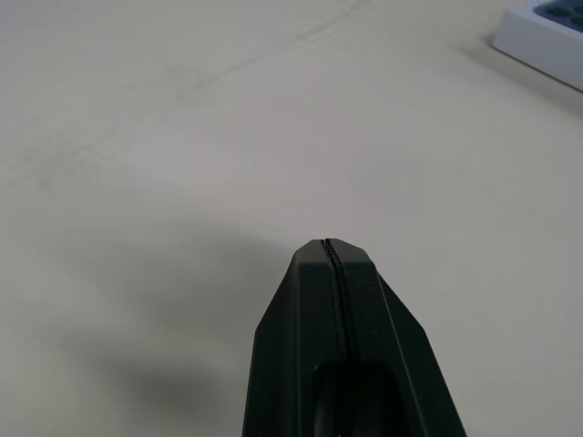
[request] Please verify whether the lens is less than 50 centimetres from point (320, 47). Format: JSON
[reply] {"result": true}
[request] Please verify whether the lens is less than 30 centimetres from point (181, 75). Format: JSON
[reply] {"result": true}
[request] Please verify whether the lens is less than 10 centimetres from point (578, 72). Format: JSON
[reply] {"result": false}
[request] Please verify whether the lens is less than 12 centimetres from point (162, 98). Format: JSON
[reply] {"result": false}
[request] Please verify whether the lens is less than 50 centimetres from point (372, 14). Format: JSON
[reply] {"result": true}
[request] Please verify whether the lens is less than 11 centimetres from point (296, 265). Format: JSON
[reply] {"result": true}
